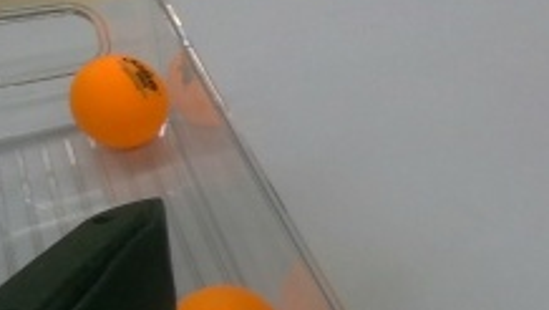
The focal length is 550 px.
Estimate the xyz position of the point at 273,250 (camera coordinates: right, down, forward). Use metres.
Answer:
(0.000, 0.039, 0.222)

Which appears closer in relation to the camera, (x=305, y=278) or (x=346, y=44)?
(x=305, y=278)

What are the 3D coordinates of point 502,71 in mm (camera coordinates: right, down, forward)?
(137, -51, 316)

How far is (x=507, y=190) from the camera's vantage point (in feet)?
0.813

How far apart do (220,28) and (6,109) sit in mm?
124

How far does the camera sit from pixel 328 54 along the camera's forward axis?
0.320 m

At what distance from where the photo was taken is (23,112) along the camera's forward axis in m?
0.269

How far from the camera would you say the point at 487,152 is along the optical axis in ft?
0.873

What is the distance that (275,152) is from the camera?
0.262m

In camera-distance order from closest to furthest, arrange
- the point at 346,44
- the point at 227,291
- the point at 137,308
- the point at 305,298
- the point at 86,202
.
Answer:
the point at 137,308, the point at 227,291, the point at 305,298, the point at 86,202, the point at 346,44

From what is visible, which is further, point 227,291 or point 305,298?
point 305,298

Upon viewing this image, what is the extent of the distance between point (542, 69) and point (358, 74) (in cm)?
11.8

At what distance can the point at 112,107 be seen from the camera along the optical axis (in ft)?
0.772

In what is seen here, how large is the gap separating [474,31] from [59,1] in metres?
0.242

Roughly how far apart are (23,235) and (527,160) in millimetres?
230

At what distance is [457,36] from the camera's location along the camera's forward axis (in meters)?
0.340

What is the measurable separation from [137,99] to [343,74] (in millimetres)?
120

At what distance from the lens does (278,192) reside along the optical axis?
0.244m

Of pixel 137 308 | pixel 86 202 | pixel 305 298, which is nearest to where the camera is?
pixel 137 308

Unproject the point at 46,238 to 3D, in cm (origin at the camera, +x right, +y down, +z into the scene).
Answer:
(-8.8, 3.3, 22.7)

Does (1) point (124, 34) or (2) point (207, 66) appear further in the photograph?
(2) point (207, 66)

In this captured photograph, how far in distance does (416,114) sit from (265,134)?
0.267 feet

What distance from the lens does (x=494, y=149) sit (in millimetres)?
267
